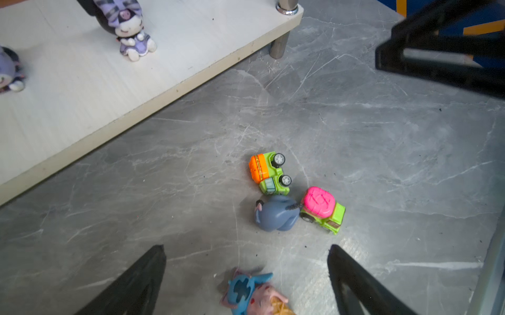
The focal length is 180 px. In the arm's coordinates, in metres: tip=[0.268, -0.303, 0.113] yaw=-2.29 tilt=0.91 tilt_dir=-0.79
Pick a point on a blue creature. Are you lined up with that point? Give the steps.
Blue creature: pixel (276, 214)
Spot straight below the gripper: (235, 251)
Offset right in the image ≈ 0.036 m
Offset up in the image ≈ 0.029 m
Image right, in the arm's axes = (cos(yaw), sin(yaw)) = (cos(-2.29), sin(-2.29)) = (-0.659, -0.752)
Image up, in the arm's axes = (-sin(yaw), cos(yaw)) = (0.752, -0.659)
Move = offset right × image right + offset up × image up = 0.036 × (-0.659, -0.752) + 0.029 × (0.752, -0.659) = (-0.002, -0.046) m
Goal = tip + move = (0.268, -0.303) + (-0.002, -0.046) = (0.266, -0.349) m
Distance to move = √((-0.002)² + (-0.046)²) = 0.046 m
Lined up (within 0.02 m)? 0.046 ≥ 0.02, so no
